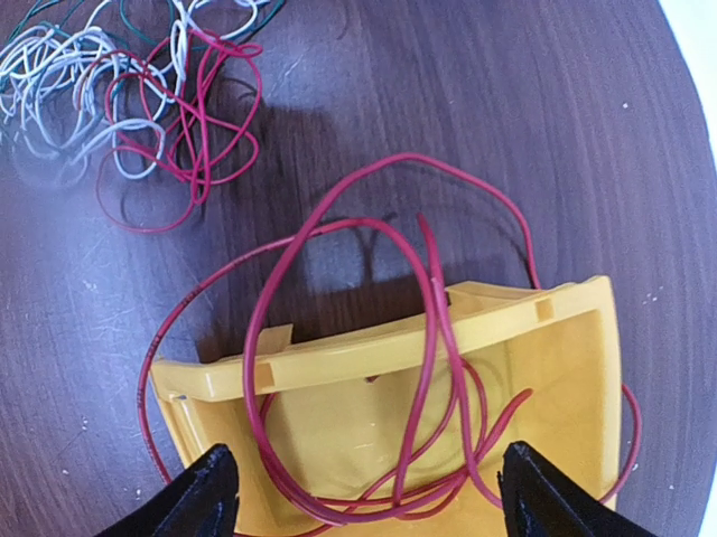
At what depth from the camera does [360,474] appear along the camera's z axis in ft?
0.59

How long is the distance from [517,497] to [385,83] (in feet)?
0.63

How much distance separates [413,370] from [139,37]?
237 millimetres

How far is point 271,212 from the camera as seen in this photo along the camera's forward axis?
17.6 cm

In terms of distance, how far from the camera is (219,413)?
0.14 metres

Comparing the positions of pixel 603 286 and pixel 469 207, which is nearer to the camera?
pixel 603 286

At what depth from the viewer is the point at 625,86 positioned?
8.61 inches

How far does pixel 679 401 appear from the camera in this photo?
22.9 centimetres

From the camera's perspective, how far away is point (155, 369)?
0.13 metres

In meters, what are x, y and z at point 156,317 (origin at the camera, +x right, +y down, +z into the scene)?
(-0.101, 0.025, 0.165)

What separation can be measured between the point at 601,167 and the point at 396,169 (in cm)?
14.3

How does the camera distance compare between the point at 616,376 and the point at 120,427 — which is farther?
the point at 120,427

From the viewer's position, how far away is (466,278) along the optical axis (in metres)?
0.19

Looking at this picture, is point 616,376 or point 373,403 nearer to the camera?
point 616,376

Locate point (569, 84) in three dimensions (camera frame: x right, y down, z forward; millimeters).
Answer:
(137, -121, 208)

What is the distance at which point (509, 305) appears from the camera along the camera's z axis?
0.11 m

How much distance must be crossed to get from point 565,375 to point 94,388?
0.23 m
